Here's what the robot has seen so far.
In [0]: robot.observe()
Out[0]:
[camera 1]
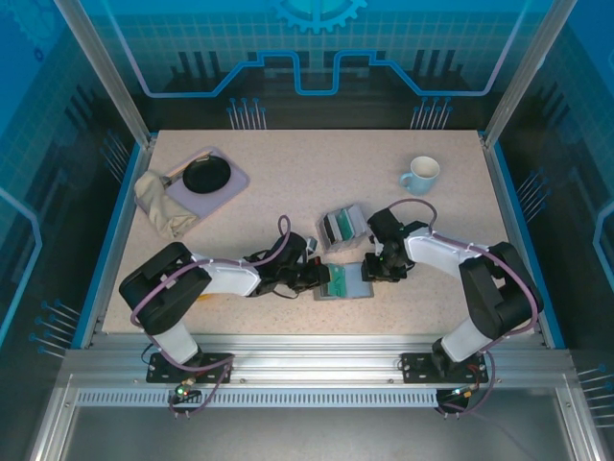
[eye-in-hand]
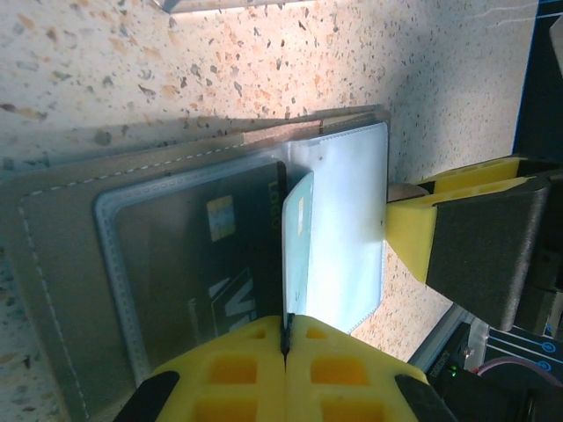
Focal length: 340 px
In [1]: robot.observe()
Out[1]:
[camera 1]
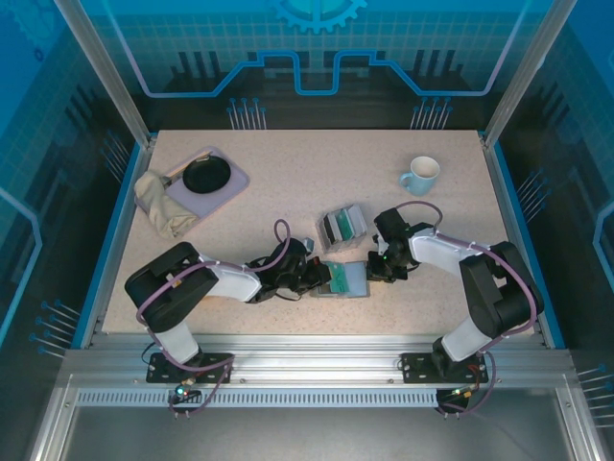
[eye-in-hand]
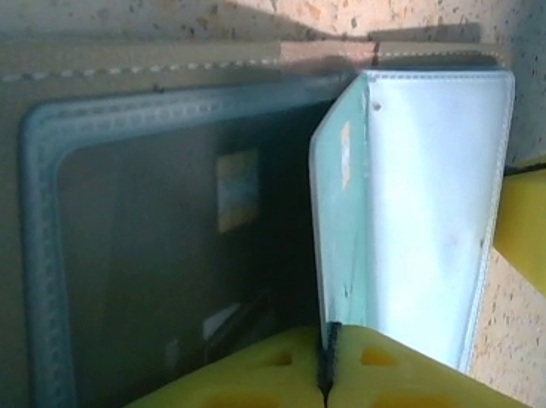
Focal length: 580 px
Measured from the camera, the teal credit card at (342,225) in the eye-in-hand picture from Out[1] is 106 millimetres away.
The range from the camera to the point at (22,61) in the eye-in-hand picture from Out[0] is 63 millimetres.
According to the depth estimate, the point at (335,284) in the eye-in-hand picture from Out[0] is 148 millimetres from the camera.
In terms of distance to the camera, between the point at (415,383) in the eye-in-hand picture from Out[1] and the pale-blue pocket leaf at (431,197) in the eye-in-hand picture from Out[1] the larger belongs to the pale-blue pocket leaf at (431,197) in the eye-in-hand picture from Out[1].
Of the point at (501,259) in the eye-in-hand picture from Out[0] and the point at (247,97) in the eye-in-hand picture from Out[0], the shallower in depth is the point at (247,97) in the eye-in-hand picture from Out[0].
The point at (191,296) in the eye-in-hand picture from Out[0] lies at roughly 95 millimetres from the camera.
